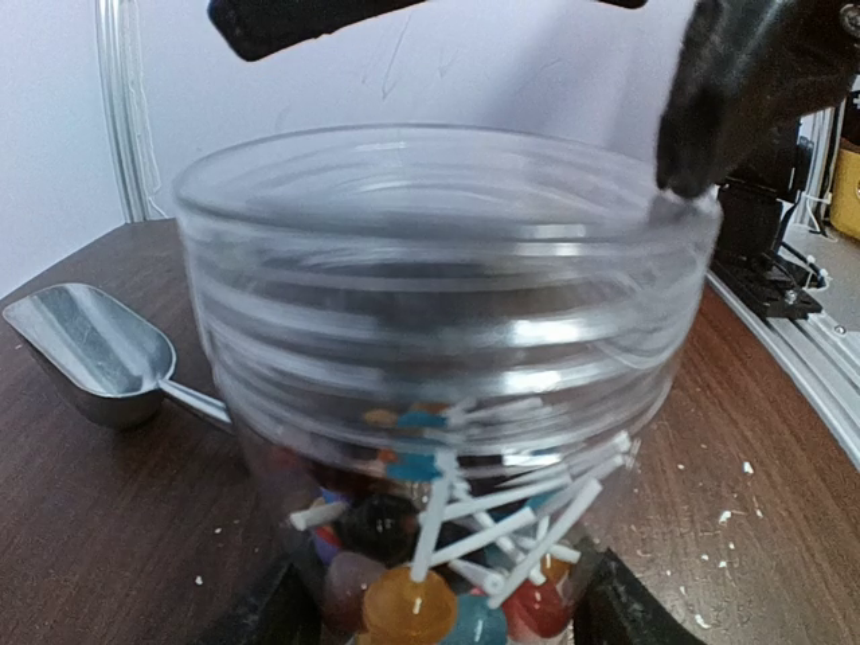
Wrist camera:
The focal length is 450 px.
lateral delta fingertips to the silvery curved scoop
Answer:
Left: 0.170 m.
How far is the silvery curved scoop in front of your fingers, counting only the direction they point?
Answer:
0.100 m.
